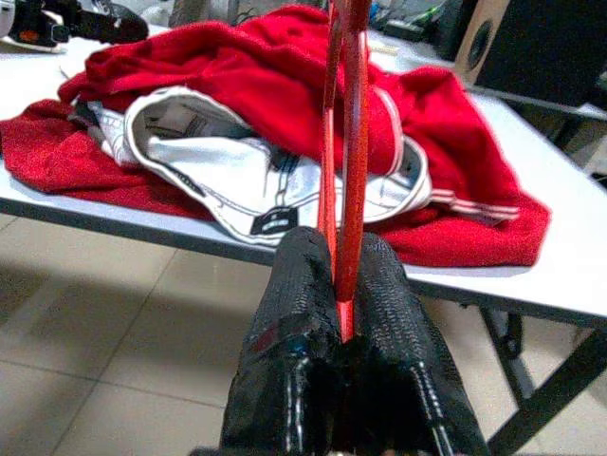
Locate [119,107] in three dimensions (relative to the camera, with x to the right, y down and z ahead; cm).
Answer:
(-15.8, -10.0, 33.6)

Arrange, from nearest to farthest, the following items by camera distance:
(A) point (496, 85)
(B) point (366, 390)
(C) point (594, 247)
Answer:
1. (B) point (366, 390)
2. (C) point (594, 247)
3. (A) point (496, 85)

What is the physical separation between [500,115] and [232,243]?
26.63 inches

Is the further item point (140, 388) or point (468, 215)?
point (140, 388)

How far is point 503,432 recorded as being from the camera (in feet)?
1.825

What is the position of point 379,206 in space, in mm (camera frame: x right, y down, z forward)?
(58, -12, 285)

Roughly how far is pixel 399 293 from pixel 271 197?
25.1 centimetres

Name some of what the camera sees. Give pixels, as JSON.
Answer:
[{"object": "red wire", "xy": [348, 142]}]

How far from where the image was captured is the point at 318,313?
6.1cm

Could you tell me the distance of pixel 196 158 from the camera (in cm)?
29.5

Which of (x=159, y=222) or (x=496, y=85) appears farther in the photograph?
(x=496, y=85)

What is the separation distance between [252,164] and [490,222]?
205 millimetres

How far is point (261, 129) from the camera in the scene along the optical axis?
12.12 inches

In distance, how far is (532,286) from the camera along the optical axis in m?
0.305

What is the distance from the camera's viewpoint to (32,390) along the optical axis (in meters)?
0.858

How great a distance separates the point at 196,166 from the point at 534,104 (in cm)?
88.0

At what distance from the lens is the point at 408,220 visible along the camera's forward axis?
298 millimetres

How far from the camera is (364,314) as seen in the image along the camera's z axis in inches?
2.50
